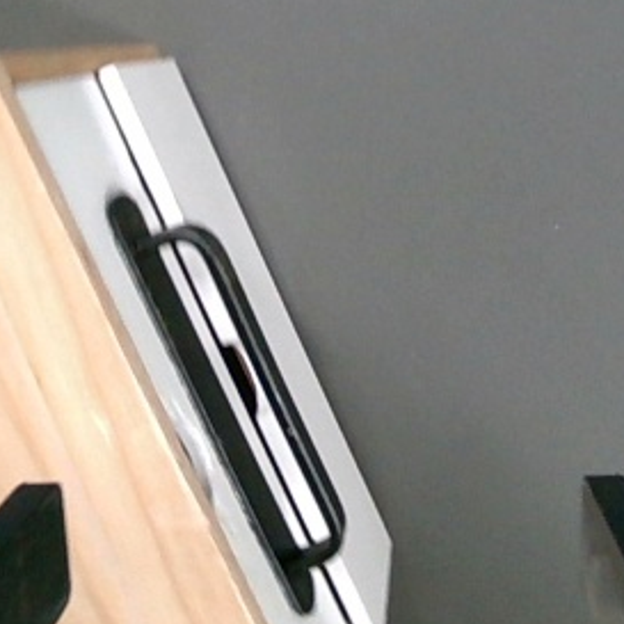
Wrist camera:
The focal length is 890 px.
1. A hand reaching in from which edge of the photo is less likely to knock the drawer at column 124, row 140, right or left?
Right.
2. For someone standing in front of the camera and facing it, is the black handle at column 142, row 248 to their right or left?
Right.
3. Sliding the black handle straight sideways out of the frame, which way is the longer trip, right or left?
Right.
